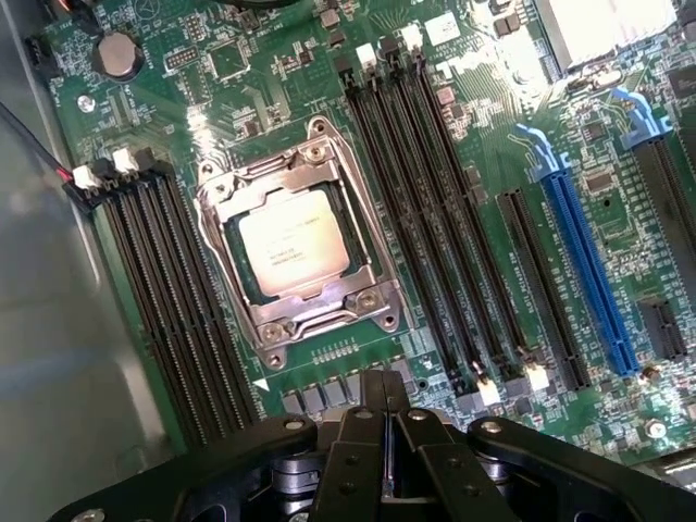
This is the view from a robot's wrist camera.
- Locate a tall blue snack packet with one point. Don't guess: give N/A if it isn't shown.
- N/A
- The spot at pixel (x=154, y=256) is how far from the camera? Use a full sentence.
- The estimated depth of the spot at pixel (x=154, y=256) from the camera is 201 mm.
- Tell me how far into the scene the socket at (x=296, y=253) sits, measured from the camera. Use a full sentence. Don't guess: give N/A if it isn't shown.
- The camera is separated from the socket at (x=296, y=253) by 190 mm.
